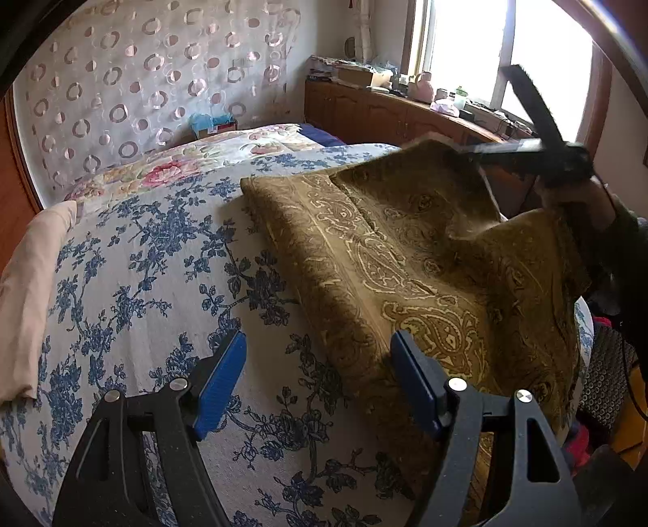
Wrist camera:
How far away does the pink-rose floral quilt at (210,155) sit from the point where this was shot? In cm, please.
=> 97.6 centimetres.
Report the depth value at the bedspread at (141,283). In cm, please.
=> 16.8 centimetres.
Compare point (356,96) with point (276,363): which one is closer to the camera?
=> Point (276,363).
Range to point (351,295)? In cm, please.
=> 13.7 centimetres.
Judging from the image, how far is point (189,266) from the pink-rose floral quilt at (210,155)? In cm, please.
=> 102.7 centimetres.
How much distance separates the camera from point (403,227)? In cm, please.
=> 21.4 centimetres.
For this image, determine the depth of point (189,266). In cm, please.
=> 18.4 centimetres.
